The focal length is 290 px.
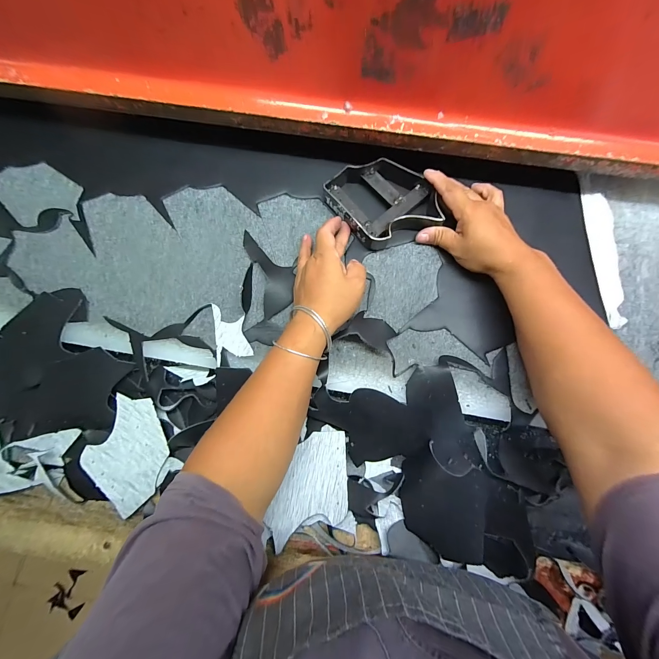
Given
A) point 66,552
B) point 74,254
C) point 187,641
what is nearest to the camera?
point 187,641

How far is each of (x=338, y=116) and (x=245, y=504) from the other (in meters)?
0.42

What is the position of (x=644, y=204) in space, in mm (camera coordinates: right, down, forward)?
(430, -171, 400)

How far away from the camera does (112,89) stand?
34.9cm

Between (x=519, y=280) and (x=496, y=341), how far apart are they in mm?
89

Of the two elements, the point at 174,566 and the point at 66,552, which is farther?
the point at 66,552

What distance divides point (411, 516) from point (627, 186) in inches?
20.67

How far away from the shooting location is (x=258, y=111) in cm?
34.6

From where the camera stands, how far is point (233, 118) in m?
0.36

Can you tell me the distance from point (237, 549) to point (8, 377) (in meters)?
0.39

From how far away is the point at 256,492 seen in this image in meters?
0.28

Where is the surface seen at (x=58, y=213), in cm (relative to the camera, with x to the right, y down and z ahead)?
(-36.1, -15.5, 39.1)

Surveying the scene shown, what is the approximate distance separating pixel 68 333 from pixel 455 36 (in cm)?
52.8

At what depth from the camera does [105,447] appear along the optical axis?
1.200ft

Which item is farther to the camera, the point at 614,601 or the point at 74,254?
the point at 74,254

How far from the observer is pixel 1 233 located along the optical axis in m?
0.39

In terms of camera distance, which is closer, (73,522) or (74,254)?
(73,522)

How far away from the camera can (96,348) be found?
0.37 m

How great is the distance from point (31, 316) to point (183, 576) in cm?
38.2

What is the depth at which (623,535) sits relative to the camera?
0.20m

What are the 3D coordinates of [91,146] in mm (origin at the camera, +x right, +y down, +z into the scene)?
(-339, -260, 417)

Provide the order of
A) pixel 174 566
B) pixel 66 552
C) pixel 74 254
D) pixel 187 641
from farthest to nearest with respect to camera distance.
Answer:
pixel 74 254, pixel 66 552, pixel 174 566, pixel 187 641

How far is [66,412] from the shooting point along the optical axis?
377 millimetres
